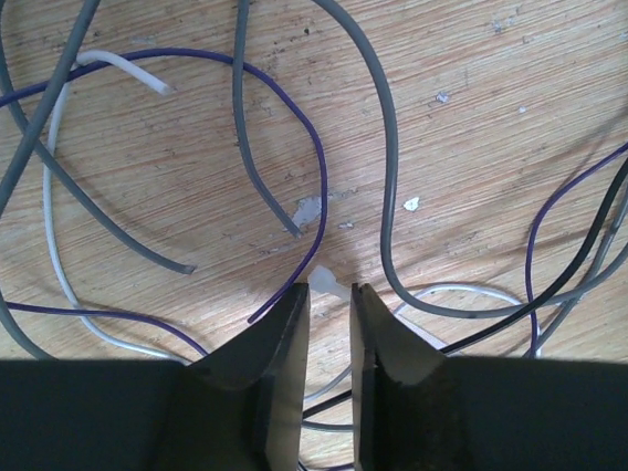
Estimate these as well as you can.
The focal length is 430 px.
[request] Compare the depth of the point at <344, 80> and the point at <574, 373>. Which is farther?
[reply] point at <344, 80>
[request] More than 3 in between the camera and the point at <18, 267>? Return a boolean.
[reply] True
[request] Please tell me the depth of the point at <328, 49> as seen from the camera. In inches, please. No need to be exact. Just the number.
[reply] 5
[request] How much farther into the scene does the point at <511, 258> lie than the point at <233, 170>, in inches? No need to be exact. Just the number.
[reply] 1
[request] What's the depth to the point at <322, 1>, in inches? No need to be exact. Just the number.
[reply] 4
[request] What's the distance between the point at <233, 170> and the point at <574, 373>, in inches? No need to be exact. Just the number.
[reply] 4
